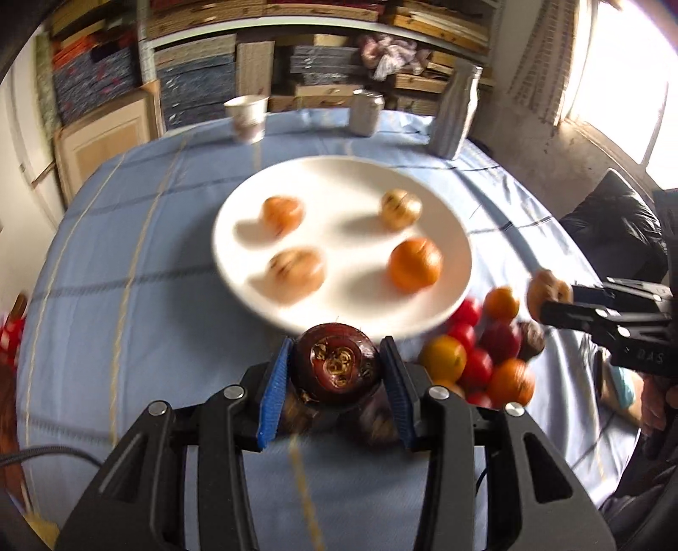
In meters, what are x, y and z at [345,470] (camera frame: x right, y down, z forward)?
(0.007, 0.132, 0.145)

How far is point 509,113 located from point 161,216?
181.1cm

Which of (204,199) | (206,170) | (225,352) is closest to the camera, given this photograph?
(225,352)

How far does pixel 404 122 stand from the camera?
0.54 meters

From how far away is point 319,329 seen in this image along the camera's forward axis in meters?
0.11

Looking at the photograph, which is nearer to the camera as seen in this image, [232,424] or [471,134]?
[232,424]

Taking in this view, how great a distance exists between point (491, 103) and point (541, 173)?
0.56 m

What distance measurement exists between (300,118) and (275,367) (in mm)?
554

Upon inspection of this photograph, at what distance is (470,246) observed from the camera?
23.8 centimetres

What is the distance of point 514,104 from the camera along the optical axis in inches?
40.38

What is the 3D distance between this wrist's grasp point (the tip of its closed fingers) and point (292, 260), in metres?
0.09

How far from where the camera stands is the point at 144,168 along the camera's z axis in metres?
0.36

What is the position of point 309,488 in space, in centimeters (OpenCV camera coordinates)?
(-1.8, 14.2, 13.5)

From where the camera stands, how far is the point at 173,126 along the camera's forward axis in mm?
949

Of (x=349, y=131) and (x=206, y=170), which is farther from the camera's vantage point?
(x=349, y=131)

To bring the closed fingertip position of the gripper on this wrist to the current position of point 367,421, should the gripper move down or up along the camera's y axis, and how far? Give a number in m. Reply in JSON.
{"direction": "down", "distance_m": 0.057}

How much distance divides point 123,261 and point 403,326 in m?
0.30

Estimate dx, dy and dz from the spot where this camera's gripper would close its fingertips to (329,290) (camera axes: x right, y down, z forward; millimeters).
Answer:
(-5, -26, 94)

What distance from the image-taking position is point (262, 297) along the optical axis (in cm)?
19.0

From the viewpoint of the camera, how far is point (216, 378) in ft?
0.58

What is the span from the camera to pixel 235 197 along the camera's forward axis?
248 mm

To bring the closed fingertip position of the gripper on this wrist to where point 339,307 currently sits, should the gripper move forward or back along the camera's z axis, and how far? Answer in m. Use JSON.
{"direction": "forward", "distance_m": 0.083}

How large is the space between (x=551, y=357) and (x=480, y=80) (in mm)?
1659

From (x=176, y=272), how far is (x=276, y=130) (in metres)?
0.37

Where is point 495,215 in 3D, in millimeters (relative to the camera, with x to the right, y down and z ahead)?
(247, -98, 339)

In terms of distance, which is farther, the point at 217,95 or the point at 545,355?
the point at 217,95

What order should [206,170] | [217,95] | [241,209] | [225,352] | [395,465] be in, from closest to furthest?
[395,465] → [225,352] → [241,209] → [206,170] → [217,95]
